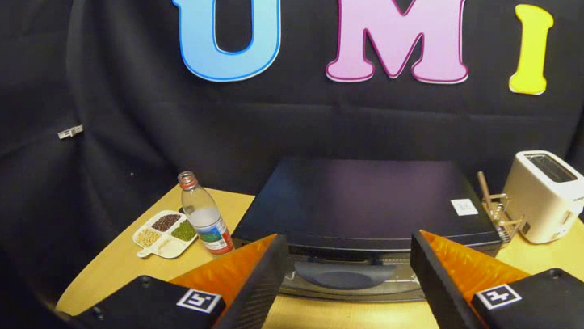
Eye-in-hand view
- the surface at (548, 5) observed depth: 288 mm
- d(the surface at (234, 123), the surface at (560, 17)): 1009 mm
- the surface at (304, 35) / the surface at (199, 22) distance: 287 mm
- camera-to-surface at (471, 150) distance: 575 mm
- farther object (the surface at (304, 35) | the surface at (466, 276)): the surface at (304, 35)
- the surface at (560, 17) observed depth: 292 mm
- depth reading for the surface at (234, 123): 676 mm
